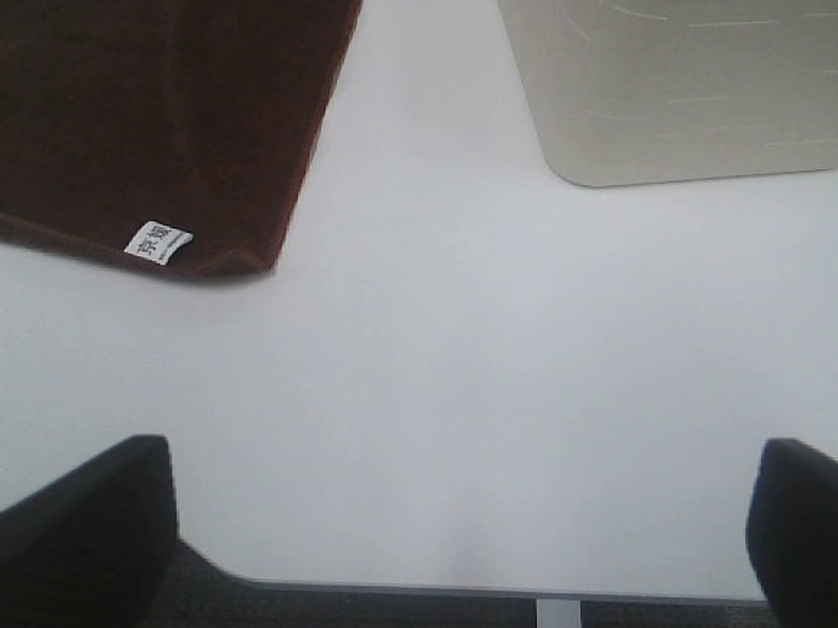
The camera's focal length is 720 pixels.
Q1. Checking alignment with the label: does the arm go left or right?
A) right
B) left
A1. B

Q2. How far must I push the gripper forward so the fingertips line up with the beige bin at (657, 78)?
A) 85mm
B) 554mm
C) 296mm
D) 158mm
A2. C

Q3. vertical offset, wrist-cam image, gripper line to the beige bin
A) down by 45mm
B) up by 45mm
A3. B

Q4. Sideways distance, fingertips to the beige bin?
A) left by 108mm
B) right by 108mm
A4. B

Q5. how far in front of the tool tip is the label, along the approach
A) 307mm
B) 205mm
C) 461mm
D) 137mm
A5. A

